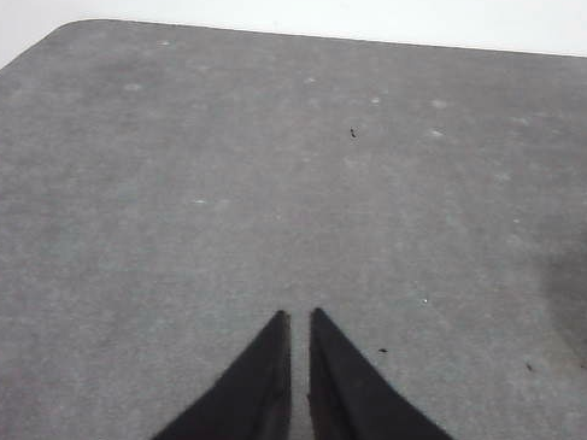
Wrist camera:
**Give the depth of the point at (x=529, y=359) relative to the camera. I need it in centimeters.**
Around 27.8 centimeters.

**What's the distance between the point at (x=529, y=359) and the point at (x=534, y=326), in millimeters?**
roughly 26 millimeters

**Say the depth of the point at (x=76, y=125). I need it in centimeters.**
Around 45.1 centimeters.

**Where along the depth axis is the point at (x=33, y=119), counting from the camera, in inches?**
Approximately 17.9 inches.

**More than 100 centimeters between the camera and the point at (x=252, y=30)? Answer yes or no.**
No

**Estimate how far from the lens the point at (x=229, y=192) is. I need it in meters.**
I'd say 0.386 meters.

